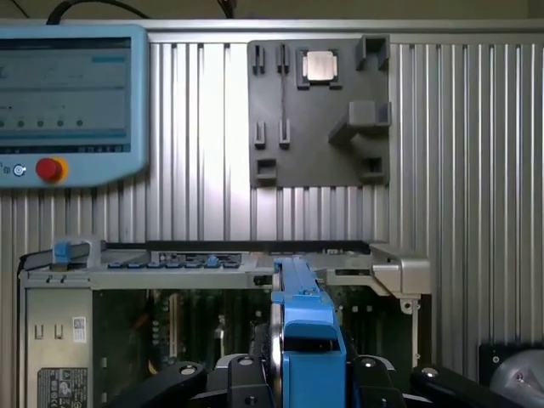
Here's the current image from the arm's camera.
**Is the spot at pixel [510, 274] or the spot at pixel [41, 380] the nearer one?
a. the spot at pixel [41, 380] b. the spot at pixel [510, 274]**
a

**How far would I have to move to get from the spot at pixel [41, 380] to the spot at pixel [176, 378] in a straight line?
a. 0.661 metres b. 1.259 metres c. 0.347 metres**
c

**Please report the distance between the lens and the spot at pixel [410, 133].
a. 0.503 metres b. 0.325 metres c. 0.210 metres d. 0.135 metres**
a

